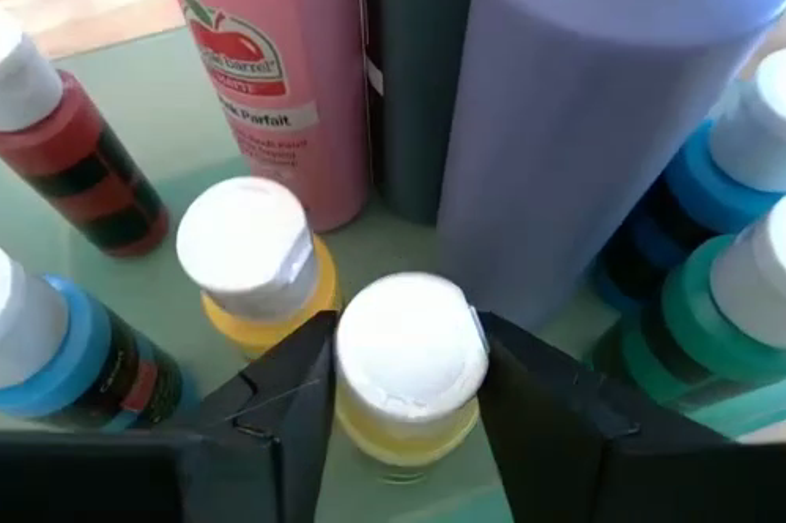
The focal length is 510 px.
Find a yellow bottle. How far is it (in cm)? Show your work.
Position in the image: (410, 369)
Edges: (336, 368), (486, 371)
Span in the image = √((486 - 336)² + (371 - 368)²) = 150 px
True span ≈ 2.6 cm
Depth = focal length · true span / span in the image = 510 · 2.6 / 150 = 8.8 cm
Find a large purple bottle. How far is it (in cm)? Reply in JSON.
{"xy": [602, 114], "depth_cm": 8.6}
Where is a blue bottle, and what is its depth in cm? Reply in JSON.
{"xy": [5, 342], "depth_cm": 10.2}
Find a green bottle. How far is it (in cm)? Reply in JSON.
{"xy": [763, 296], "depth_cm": 10.0}
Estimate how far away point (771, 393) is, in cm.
17.7
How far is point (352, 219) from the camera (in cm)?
22.3
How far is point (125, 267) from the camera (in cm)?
21.7
